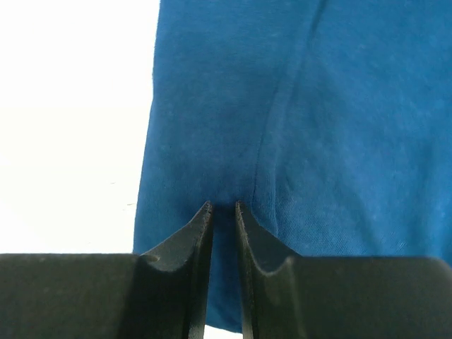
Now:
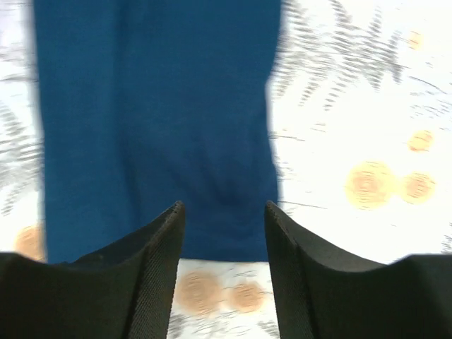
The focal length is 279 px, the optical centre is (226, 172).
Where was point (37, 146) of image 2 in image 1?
[138, 167]
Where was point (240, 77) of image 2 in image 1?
out of view
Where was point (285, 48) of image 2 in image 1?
out of view
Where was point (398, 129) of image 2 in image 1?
out of view
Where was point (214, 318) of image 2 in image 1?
out of view
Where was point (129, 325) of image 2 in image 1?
on the gripper
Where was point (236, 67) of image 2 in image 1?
out of view
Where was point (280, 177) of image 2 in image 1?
out of view
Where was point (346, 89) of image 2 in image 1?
out of view
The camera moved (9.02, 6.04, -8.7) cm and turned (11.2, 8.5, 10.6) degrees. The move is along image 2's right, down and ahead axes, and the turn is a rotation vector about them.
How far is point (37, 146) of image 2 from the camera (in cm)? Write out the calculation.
In image 1: (138, 167)
Lens distortion: small
Without the rotation = (138, 167) rotated by (-11.2, -8.5, -10.6) degrees = (93, 245)
Shift in y = 245 - 146 = 99 px
Pixels from centre = 245 - 172 = 73 px
Depth = (focal length * move down - pixels from centre * move ahead) / shift = (279 * 6.04 - 73 * (-8.7)) / 99 = (1685.16 - (-635.1)) / 99 = 2320.26 / 99 = 23.4 cm
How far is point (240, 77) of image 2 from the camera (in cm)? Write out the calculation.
In image 1: out of view, so can't triangulate
Depth by eye ≈ 22.3 cm
